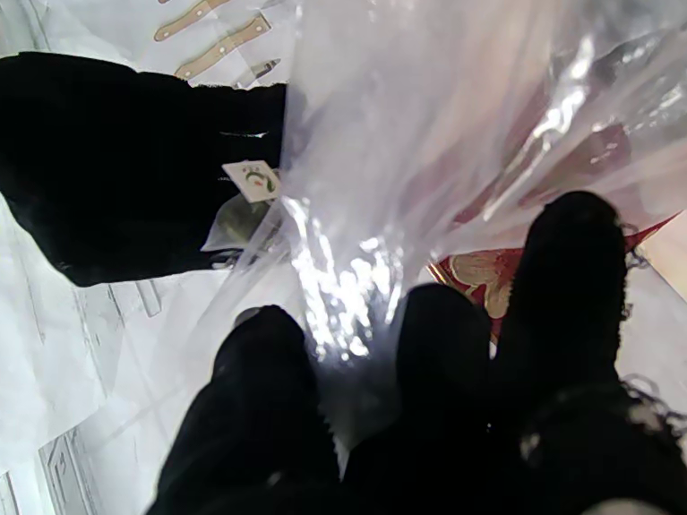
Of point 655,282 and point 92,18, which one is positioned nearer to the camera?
point 655,282

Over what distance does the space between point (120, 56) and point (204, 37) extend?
0.432 feet

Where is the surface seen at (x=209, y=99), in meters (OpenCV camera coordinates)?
(-0.062, -0.074, 0.249)

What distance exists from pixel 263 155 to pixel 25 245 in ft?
2.018

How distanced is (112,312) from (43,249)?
0.467 metres

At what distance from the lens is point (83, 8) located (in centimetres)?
82.8

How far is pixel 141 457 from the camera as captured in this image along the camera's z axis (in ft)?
1.873

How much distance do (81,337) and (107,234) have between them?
502 millimetres

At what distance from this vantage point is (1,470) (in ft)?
2.035

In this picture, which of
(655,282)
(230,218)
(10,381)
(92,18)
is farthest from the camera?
(92,18)

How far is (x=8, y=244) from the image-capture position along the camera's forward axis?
736mm

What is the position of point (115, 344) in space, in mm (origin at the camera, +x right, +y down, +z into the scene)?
(-270, 106, 631)

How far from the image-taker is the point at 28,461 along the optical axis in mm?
613

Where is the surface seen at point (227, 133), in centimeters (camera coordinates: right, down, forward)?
(-5.4, -5.9, 24.8)

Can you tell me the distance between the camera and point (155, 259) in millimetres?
228

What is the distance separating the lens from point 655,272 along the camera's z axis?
18.17 inches

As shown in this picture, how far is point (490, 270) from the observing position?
19.6 cm

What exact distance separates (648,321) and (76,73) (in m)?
0.490

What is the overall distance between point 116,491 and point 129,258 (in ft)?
1.510

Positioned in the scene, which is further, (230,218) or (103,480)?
(103,480)

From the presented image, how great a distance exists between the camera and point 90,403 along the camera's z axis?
614 mm

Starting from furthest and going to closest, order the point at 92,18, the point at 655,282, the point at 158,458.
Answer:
1. the point at 92,18
2. the point at 158,458
3. the point at 655,282
